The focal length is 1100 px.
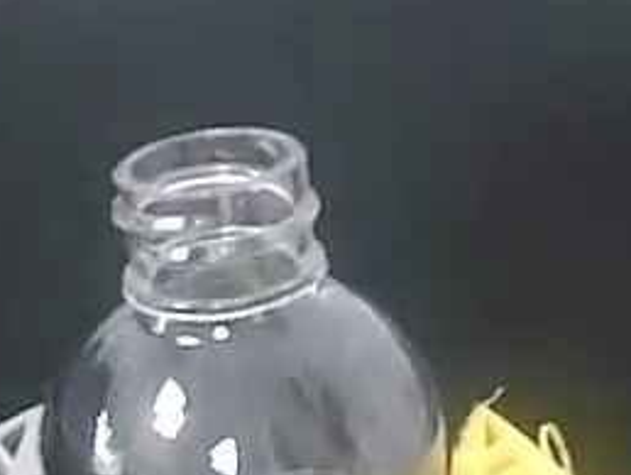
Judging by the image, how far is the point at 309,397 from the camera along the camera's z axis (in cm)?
11.4

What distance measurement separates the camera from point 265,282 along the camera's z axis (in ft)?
0.377

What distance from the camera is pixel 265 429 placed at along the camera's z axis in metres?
0.113

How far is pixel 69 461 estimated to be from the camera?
4.68 inches

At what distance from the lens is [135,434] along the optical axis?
11.4 centimetres
